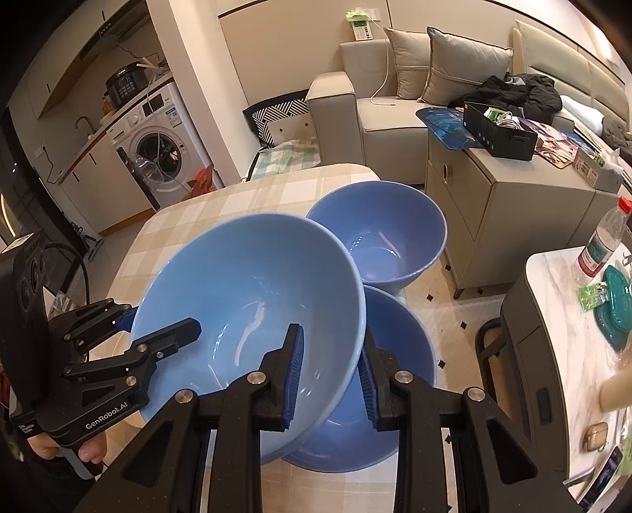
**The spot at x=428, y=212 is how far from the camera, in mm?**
It's about 280 mm away.

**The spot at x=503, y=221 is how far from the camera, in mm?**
It's about 409 mm away.

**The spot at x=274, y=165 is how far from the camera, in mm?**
It's about 1380 mm away.

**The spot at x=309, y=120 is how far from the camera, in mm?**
It's about 1455 mm away.

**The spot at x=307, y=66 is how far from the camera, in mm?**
It's about 1123 mm away.

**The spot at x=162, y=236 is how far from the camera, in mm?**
It's about 519 mm away.

